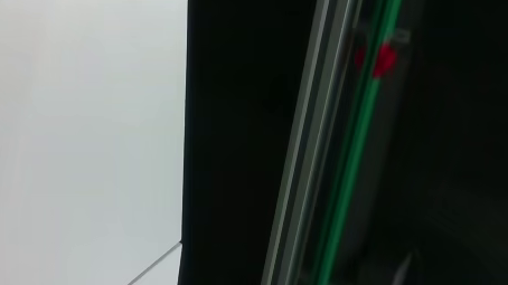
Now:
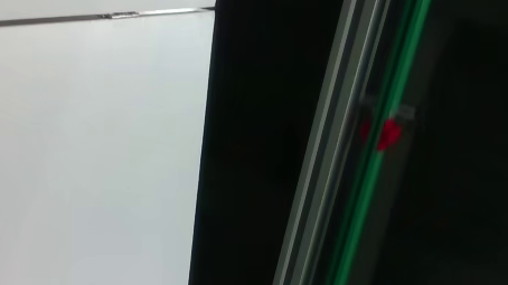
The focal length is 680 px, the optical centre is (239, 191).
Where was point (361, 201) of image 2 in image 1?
[359, 130]
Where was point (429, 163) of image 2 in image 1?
[426, 88]
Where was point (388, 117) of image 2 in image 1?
[383, 43]
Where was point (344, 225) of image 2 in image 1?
[342, 155]
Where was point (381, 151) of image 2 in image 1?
[376, 78]
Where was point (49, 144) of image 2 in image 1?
[25, 96]
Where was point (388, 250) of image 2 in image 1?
[388, 178]
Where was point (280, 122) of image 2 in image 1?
[273, 53]
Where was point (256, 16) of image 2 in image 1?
out of view
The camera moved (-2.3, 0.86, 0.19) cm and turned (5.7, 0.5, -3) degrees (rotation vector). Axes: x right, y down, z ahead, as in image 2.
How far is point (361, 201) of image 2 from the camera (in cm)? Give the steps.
Match in image 1: (359, 130)
Lens distortion: small
Corrected for the turn = (359, 130) rotated by (-5.7, -0.5, 3) degrees = (354, 204)
Parallax in x = 354 - 361 = -7 px, too small to triangulate
Depth ≈ 213.2 cm
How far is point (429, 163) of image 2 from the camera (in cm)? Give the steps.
Match in image 1: (426, 88)
Lens distortion: small
Corrected for the turn = (426, 88) rotated by (-5.7, -0.5, 3) degrees = (421, 166)
Parallax in x = 421 - 429 = -8 px, too small to triangulate
Depth ≈ 215.9 cm
